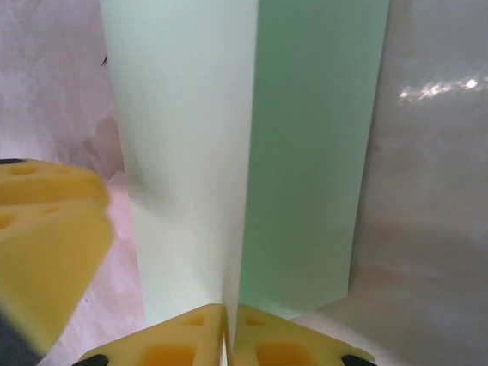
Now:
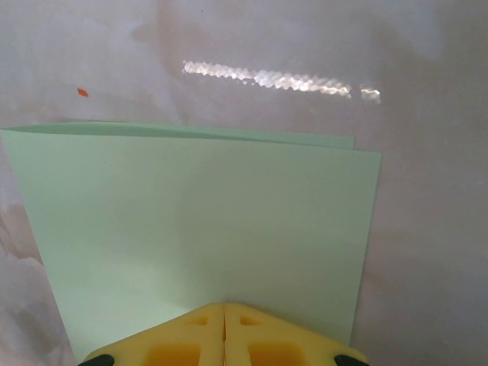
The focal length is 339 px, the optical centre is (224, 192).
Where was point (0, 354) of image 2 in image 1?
[111, 304]
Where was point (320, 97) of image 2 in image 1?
out of view
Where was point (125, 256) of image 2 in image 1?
[182, 101]
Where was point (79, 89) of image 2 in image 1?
out of view
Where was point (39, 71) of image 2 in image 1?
out of view
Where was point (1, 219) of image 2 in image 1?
[92, 146]
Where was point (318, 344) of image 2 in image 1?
on the gripper
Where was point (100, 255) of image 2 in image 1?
[163, 117]
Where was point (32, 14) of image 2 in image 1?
out of view
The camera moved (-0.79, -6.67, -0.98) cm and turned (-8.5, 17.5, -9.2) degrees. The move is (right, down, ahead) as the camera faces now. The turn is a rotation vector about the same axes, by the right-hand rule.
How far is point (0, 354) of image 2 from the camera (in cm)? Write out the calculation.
In image 1: (111, 304)
Lens distortion: small
With the camera's turn undone = (111, 304) rotated by (8.5, -17.5, 9.2) degrees = (-30, 234)
Disparity in y = 234 - 354 = -120 px
Pixels from centre = 234 - 192 = 42 px
Depth = (focal length × move down - pixels from centre × move ahead) / disparity = (339 × (-6.67) - 42 × (-0.98)) / (-120) = (-2261.13 - (-41.16)) / (-120) = -2219.97 / (-120) = 18.5 cm
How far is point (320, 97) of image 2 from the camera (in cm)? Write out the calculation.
In image 1: out of view, so can't triangulate
Estimated depth ≈ 6.4 cm
